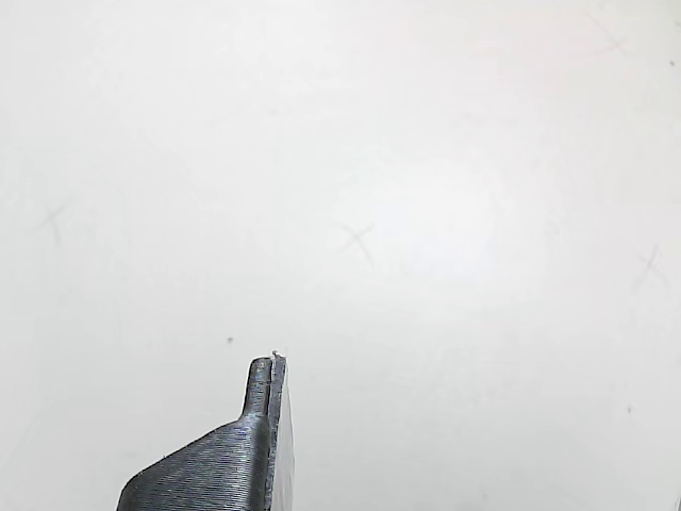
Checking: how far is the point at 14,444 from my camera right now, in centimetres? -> ~19.9 cm
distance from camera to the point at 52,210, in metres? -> ~0.231 m
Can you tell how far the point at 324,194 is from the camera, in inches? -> ~9.6 in
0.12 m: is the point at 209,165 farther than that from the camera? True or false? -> true
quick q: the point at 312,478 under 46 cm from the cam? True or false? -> true
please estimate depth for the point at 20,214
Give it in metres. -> ~0.229 m
